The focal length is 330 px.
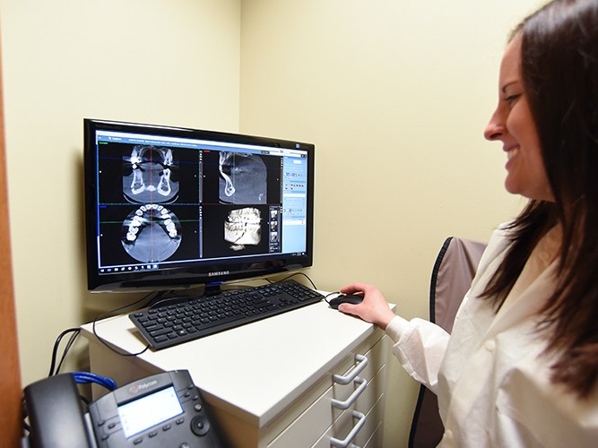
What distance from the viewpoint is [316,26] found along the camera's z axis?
1.26m

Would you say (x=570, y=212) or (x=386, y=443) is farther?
(x=386, y=443)

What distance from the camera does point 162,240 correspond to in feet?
3.14

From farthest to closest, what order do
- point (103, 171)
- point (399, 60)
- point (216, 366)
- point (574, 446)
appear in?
point (399, 60) > point (103, 171) > point (216, 366) > point (574, 446)

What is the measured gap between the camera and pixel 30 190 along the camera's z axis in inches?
32.4

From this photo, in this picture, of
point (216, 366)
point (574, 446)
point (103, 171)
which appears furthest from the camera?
point (103, 171)

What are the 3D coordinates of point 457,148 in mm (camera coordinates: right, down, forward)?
(499, -238, 1040)

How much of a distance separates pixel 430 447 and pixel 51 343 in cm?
109

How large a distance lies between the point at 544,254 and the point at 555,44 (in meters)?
0.37

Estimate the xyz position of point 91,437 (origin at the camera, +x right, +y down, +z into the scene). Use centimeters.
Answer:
(-30, 31, 49)

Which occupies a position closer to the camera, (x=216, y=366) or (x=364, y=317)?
(x=216, y=366)

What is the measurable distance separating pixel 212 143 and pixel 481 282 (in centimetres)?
82

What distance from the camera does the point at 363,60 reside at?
1175 millimetres

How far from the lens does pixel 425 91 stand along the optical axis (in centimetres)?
107

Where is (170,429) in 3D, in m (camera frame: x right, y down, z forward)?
(-0.21, 0.33, 0.54)

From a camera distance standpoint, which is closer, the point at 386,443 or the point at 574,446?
the point at 574,446

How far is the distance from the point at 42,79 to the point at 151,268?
541 millimetres

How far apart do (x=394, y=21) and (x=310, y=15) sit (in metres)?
0.34

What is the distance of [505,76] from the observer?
0.57 meters

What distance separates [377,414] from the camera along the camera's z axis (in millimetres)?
1116

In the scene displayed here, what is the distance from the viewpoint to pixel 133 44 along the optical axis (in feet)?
3.34

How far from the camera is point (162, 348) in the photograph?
0.73m

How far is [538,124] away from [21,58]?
1.08 m
